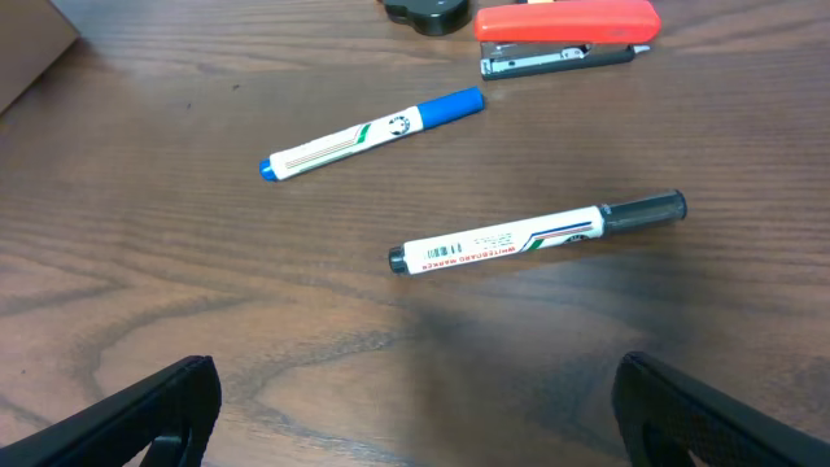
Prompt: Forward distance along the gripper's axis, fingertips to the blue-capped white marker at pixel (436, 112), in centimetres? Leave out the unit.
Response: 18.3

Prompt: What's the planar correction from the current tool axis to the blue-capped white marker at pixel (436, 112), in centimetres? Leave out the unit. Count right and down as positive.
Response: 1.4, -3.2

